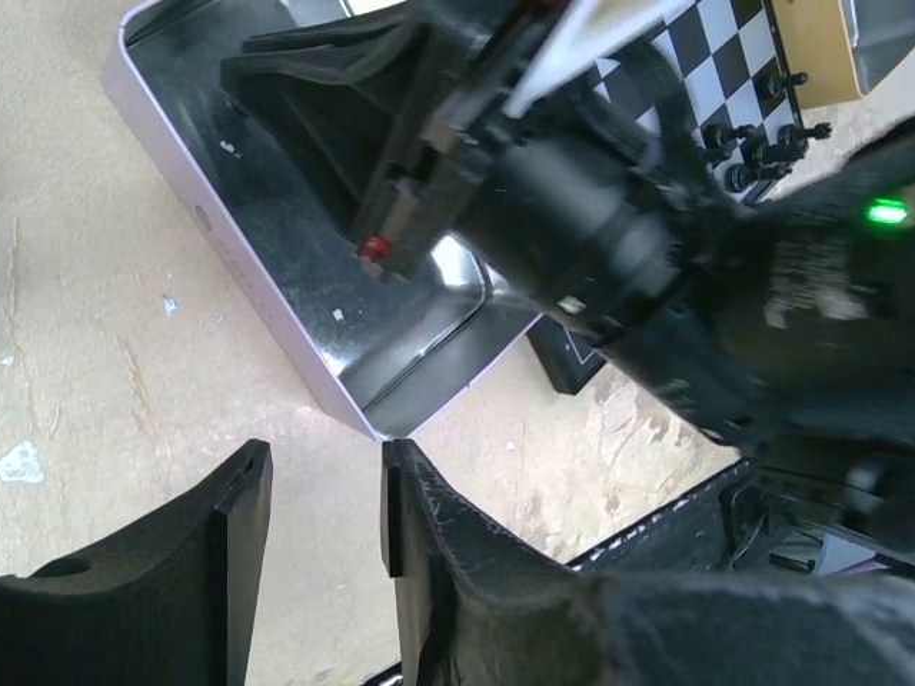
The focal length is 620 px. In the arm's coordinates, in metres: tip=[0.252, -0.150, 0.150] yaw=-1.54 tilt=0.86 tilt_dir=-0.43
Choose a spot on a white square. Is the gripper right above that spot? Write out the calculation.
White square: pixel (755, 35)
Going straight down, the gripper lands at: (199, 381)
Gap right in the picture ~ 0.356 m
Gap up in the picture ~ 0.212 m
Picture right, in the arm's axes = (cos(yaw), sin(yaw)) = (cos(-1.54), sin(-1.54)) = (0.031, -1.000)
Picture up, in the arm's axes = (-sin(yaw), cos(yaw)) = (1.000, 0.031)
Move = gap right * picture right + gap up * picture up = 0.356 * (0.031, -1.000) + 0.212 * (1.000, 0.031) = (0.223, -0.349) m
New position = tip + move = (0.252, -0.150) + (0.223, -0.349) = (0.475, -0.499) m
Distance to move = sqrt(0.223**2 + (-0.349)**2) = 0.414 m
Lined up (within 0.02 m)? 0.414 >= 0.02, so no
